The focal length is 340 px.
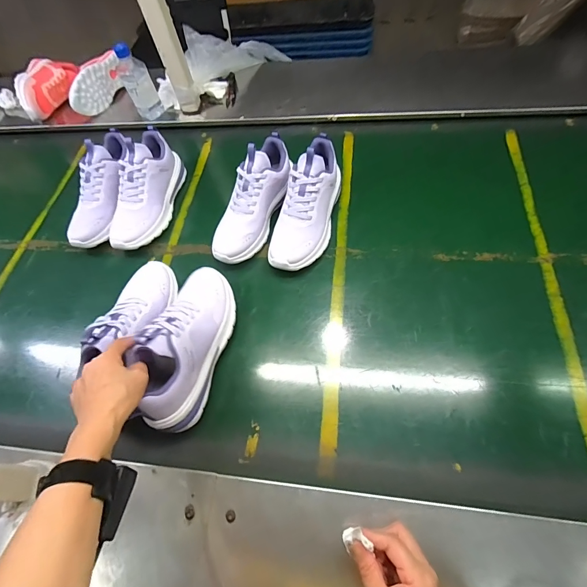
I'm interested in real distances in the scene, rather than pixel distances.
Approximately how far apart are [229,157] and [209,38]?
0.32 m

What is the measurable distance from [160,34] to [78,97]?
12.32 inches

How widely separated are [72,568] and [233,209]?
53.2cm

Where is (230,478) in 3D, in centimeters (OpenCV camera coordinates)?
(-8.5, 24.8, 46.1)

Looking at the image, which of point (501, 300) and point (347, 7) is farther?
point (347, 7)

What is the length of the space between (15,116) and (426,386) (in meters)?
1.36

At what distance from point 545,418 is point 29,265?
985 mm

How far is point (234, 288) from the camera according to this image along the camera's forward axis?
63.0 cm

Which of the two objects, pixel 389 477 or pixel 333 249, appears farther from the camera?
pixel 333 249

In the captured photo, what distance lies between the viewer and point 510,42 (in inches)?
81.00

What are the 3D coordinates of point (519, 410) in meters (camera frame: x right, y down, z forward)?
(0.324, 0.168, 0.491)

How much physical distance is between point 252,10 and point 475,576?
231.7cm

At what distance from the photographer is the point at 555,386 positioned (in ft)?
1.66

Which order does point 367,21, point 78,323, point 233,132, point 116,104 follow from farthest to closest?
1. point 367,21
2. point 116,104
3. point 233,132
4. point 78,323

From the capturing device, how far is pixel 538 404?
1.620ft

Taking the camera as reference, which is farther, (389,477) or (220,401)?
(220,401)

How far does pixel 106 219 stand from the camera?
706 mm

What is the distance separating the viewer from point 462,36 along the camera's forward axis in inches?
87.59

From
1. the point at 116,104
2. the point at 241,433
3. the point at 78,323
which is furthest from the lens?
the point at 116,104

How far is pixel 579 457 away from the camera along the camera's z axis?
1.510 feet

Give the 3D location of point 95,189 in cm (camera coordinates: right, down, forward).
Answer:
(-40.5, -21.3, 70.1)

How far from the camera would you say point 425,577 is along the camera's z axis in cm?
33.8

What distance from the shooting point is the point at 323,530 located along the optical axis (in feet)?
1.43
